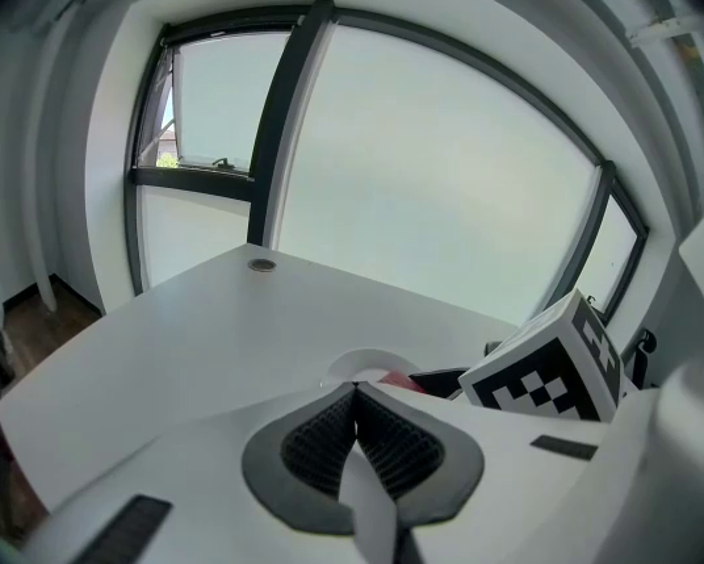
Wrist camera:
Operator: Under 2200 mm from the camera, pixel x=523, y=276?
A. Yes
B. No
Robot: A.
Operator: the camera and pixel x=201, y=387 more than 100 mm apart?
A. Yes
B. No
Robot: A.
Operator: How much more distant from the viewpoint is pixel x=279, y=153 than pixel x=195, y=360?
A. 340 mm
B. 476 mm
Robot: B.
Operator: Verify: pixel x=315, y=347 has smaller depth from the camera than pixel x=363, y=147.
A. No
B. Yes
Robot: B.
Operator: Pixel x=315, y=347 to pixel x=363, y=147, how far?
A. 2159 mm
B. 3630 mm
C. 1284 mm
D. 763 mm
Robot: D.
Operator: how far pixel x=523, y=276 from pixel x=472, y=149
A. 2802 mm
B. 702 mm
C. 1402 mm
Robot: B.
